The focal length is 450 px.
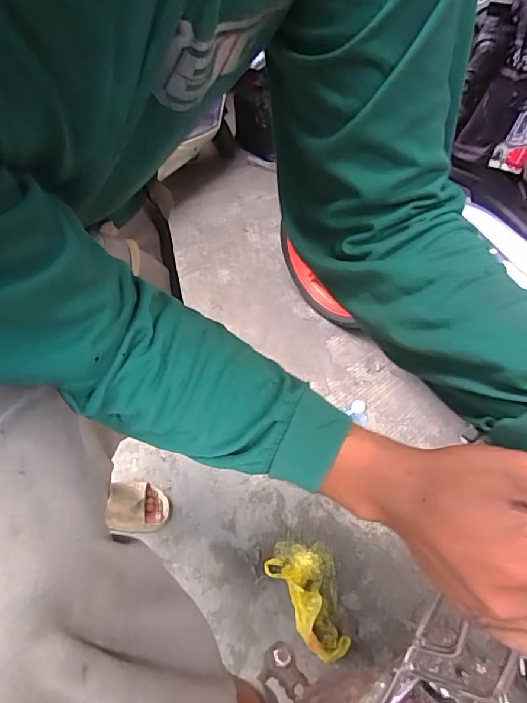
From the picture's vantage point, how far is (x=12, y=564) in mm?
200

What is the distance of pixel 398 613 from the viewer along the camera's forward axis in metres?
1.09

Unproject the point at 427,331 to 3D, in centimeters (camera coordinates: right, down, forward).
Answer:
(10.3, -1.3, 28.4)

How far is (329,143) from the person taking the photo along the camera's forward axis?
28.8 centimetres

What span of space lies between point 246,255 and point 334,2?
1849mm

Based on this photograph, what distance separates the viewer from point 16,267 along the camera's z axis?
0.23 metres

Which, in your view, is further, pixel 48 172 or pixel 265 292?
pixel 265 292

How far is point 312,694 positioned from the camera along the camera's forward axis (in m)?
0.48

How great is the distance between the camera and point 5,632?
0.635ft

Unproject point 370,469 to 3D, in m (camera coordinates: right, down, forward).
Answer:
(0.068, 0.075, 0.286)

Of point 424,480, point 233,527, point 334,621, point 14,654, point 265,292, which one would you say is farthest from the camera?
point 265,292

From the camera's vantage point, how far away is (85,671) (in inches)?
8.66

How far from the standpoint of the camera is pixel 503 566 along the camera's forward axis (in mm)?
221

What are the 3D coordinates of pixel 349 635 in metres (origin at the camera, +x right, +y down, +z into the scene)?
(0.200, 0.665, 1.051)

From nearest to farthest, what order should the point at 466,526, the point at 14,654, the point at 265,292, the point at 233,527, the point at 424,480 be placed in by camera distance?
the point at 14,654
the point at 466,526
the point at 424,480
the point at 233,527
the point at 265,292

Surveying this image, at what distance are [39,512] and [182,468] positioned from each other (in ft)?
3.68

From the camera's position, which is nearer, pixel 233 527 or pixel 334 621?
pixel 334 621

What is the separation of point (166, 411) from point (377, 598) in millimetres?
1050

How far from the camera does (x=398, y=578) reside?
1.15 m

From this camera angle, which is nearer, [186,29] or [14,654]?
[14,654]

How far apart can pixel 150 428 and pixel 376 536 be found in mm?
1081

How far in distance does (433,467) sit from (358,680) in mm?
350

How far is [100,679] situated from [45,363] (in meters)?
0.17
